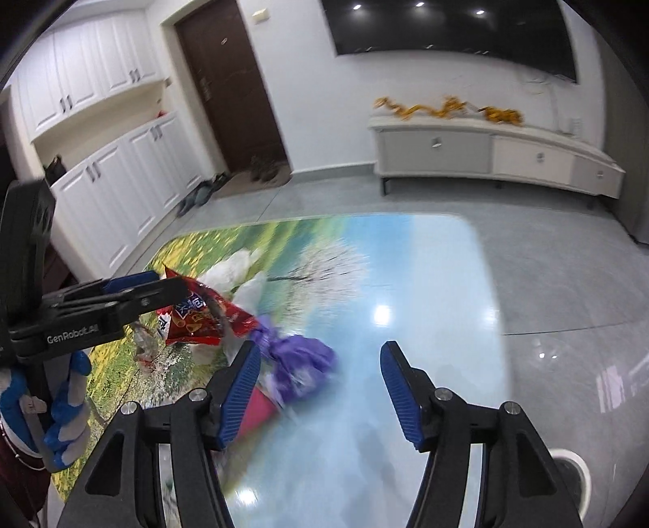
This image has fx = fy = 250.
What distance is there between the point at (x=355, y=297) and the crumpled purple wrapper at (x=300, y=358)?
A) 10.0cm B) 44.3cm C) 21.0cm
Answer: A) 10.0cm
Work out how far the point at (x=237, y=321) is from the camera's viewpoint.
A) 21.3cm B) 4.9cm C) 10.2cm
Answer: A) 21.3cm
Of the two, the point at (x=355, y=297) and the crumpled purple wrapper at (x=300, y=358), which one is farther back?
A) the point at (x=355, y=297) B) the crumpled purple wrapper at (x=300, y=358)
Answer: A) the point at (x=355, y=297)
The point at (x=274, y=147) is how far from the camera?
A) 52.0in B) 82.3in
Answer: B) 82.3in
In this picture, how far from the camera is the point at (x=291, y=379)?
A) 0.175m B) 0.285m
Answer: A) 0.175m
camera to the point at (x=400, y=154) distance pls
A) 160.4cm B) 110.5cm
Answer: B) 110.5cm
